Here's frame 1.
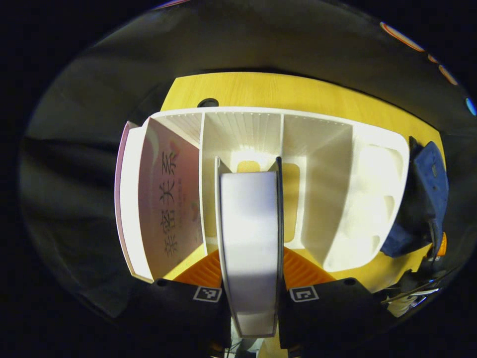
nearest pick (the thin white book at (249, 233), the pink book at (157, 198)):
The thin white book.
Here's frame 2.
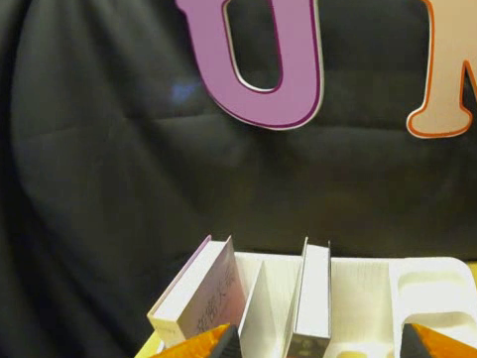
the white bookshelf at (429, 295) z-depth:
0.28 m.
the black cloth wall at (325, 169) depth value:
0.53 m.
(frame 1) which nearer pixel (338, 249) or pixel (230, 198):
Pixel (230, 198).
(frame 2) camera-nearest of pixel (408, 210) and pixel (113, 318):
Pixel (408, 210).
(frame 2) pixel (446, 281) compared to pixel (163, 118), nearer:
Pixel (446, 281).
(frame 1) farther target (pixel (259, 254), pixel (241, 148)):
Pixel (241, 148).
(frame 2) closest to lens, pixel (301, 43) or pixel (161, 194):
Pixel (301, 43).
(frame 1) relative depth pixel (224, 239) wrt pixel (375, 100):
-0.20 m.
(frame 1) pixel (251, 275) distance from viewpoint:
0.08 m.
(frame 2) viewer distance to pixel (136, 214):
0.65 m.
